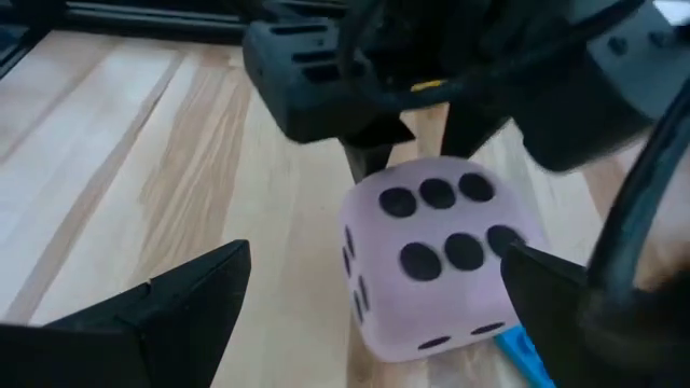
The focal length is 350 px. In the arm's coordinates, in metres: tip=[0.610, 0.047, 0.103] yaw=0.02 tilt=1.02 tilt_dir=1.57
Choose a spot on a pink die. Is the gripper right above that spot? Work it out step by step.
Pink die: pixel (435, 217)
Going straight down, the gripper lands at: (370, 300)
Gap right in the image ≈ 0.028 m
Gap up in the image ≈ 0.033 m
Image right, in the arm's axes = (cos(yaw), sin(yaw)) = (cos(0.02), sin(0.02)) = (1.000, 0.020)
Image up, in the arm's axes = (-sin(yaw), cos(yaw)) = (-0.020, 1.000)
Move = gap right × image right + gap up × image up = 0.028 × (1.000, 0.020) + 0.033 × (-0.020, 1.000) = (0.027, 0.034) m
New position = tip + move = (0.610, 0.047) + (0.027, 0.034) = (0.637, 0.081) m
Distance to move = √(0.027² + 0.034²) = 0.043 m
Lined up (within 0.02 m)? 0.043 ≥ 0.02, so no
